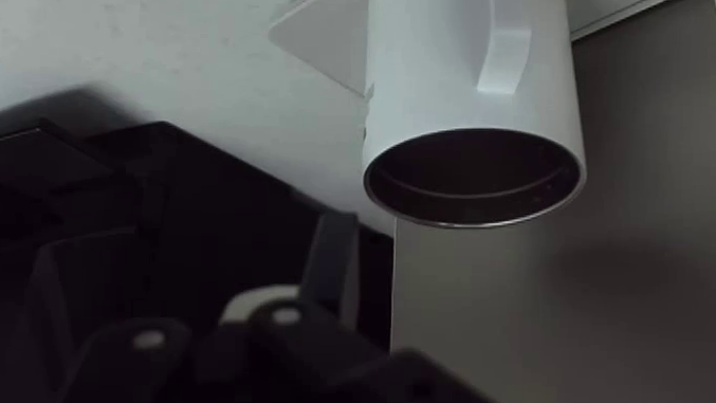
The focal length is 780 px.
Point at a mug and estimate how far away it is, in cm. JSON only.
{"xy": [430, 40], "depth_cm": 27.8}
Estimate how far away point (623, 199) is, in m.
0.32
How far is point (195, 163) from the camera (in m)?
0.48
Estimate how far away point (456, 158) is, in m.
0.32
